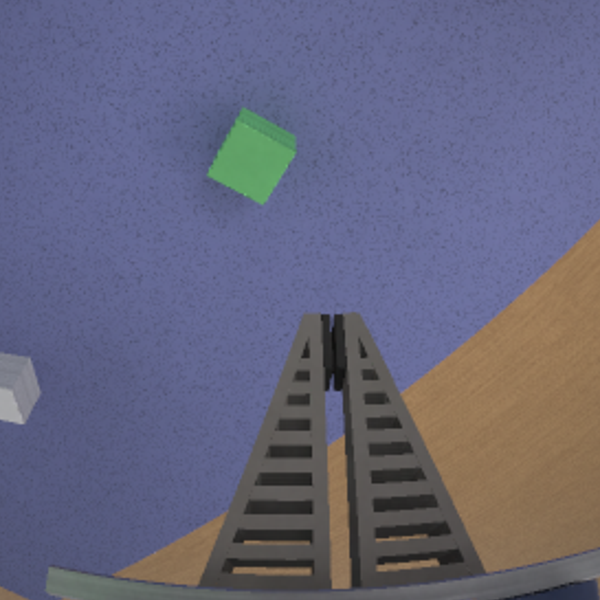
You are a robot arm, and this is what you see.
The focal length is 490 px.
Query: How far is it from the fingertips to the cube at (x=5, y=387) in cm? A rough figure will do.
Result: roughly 39cm
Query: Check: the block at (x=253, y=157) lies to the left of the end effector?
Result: yes
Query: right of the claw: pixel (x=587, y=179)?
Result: yes
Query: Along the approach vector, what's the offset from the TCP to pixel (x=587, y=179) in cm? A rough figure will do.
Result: roughly 21cm
